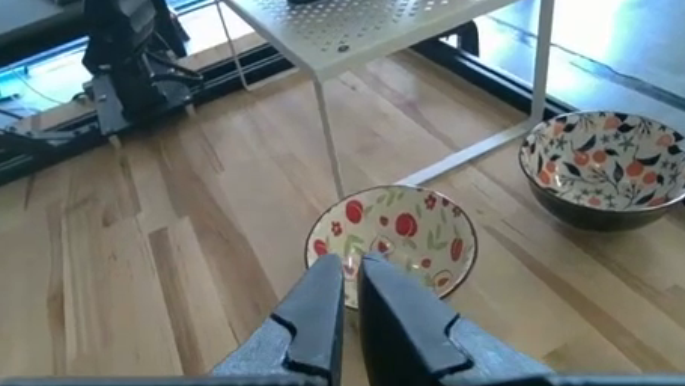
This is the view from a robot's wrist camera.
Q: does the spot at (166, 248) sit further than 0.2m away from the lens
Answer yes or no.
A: yes
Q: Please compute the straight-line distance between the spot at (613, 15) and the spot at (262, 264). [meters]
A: Roughly 2.645m.
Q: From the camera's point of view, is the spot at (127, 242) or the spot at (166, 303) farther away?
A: Looks like the spot at (127, 242).
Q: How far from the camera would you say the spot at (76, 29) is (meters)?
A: I'd estimate 0.949m.
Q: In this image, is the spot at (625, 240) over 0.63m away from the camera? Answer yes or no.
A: no
